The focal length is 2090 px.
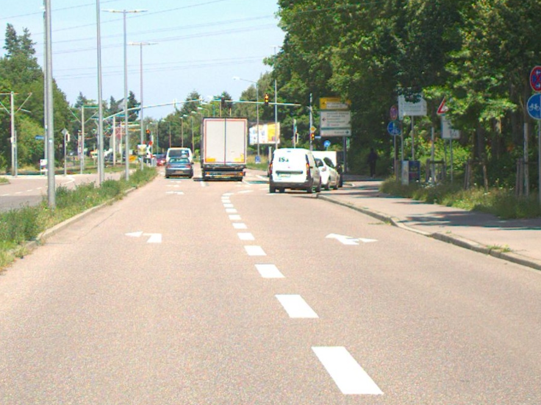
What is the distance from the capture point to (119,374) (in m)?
14.1

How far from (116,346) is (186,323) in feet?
7.57

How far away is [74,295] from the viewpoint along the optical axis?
70.5 feet

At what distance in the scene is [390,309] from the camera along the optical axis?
20.2m

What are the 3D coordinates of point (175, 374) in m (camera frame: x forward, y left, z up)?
(14.15, 0.64, -1.16)

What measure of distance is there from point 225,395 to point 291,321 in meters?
5.68

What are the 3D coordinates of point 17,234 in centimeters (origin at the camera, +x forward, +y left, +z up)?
(3183, 386, -48)

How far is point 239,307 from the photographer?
806 inches

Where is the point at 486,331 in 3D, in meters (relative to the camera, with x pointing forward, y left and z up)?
(17.90, -1.84, -1.09)

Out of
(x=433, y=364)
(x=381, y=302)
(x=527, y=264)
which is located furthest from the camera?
(x=527, y=264)

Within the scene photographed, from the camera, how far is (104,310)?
19.7 metres

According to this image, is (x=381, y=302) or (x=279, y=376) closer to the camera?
(x=279, y=376)

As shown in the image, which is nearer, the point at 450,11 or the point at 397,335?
the point at 397,335

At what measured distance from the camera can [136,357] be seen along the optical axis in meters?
15.3

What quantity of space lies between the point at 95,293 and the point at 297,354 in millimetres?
6879

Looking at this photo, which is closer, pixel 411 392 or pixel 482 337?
pixel 411 392

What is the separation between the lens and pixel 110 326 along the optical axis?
17.9 m

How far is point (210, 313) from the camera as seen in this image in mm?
19417

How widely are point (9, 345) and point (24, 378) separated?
238 centimetres

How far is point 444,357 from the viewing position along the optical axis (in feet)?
51.0

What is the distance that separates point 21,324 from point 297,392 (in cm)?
533

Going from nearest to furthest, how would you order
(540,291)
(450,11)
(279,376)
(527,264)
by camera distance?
1. (279,376)
2. (540,291)
3. (527,264)
4. (450,11)

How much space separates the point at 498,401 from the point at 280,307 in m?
7.37
